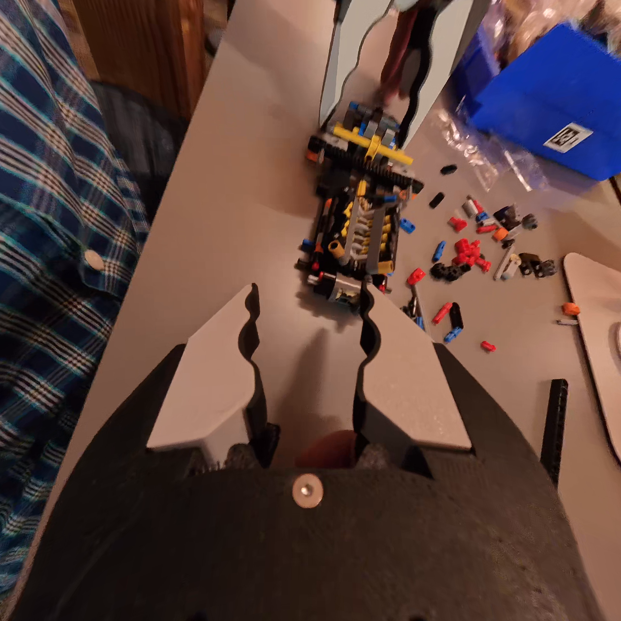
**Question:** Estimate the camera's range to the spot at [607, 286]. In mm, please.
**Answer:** 295 millimetres

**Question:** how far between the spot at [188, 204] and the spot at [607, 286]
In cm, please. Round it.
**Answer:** 44 centimetres

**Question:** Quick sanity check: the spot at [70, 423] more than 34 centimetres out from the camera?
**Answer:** nope

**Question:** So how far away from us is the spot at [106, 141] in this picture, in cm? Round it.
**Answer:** 16 centimetres

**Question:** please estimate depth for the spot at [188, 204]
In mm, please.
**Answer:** 173 millimetres

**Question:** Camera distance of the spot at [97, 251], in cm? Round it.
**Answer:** 15 centimetres

